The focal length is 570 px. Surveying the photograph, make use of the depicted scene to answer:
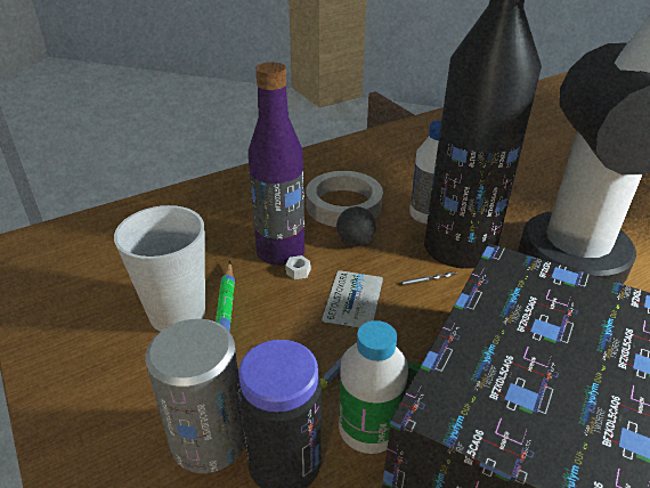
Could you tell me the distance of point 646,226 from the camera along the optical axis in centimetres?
75.4

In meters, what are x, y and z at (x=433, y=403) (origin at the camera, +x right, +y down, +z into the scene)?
(0.078, 0.114, 0.414)

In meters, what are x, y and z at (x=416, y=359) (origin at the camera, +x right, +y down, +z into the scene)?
(0.091, 0.116, 0.574)

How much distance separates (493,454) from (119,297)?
43.9 centimetres

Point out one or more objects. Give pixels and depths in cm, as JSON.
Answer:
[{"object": "ball", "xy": [356, 226], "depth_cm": 68.5}, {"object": "bottle", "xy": [482, 128], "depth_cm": 57.4}, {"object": "card", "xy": [352, 299], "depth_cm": 64.1}]

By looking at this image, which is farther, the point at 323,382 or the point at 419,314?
the point at 419,314

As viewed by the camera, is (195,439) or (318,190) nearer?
(195,439)

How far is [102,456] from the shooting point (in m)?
0.486

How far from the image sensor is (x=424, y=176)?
71.7 cm

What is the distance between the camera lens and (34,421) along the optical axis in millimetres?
513

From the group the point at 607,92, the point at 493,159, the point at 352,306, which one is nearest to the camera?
the point at 607,92

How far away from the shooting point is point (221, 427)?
442 mm

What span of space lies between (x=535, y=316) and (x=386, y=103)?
6.948 ft

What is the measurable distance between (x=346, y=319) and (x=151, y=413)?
218mm

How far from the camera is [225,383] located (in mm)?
420

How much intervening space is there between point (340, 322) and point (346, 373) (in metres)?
0.162

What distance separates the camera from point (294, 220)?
0.656 meters

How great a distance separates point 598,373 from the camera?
43.7cm
